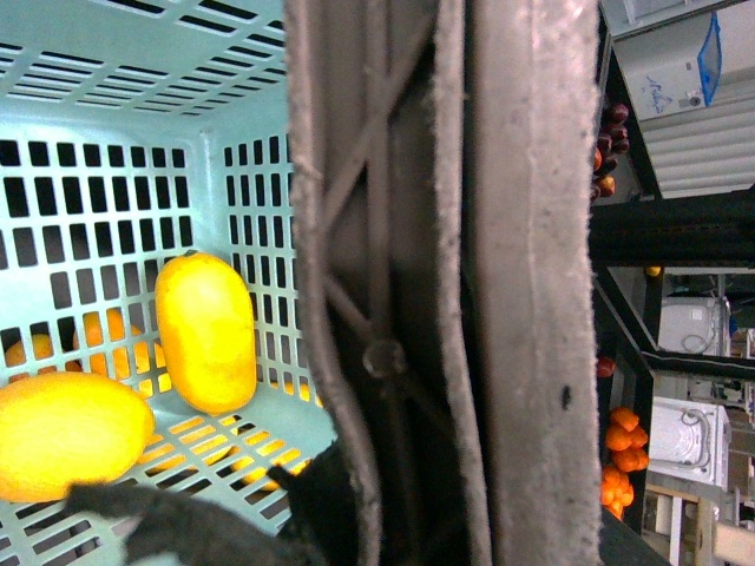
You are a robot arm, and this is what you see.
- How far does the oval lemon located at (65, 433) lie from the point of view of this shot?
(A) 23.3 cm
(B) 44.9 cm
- (A)
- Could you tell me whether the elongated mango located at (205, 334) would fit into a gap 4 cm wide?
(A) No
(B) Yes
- (A)
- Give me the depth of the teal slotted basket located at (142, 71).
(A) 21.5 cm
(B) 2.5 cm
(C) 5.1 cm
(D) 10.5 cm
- (A)
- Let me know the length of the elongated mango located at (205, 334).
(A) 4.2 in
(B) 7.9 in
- (A)
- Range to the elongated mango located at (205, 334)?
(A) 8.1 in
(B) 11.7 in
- (B)
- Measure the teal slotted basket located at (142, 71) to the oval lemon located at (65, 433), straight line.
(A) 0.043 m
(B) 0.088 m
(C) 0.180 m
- (C)
